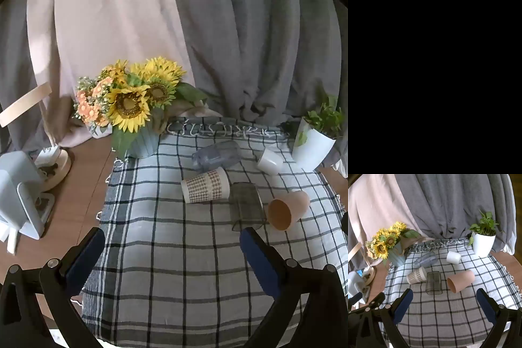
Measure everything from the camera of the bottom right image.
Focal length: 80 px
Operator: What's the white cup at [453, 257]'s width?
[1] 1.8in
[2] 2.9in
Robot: 2
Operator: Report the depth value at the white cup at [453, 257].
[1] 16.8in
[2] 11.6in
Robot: 1
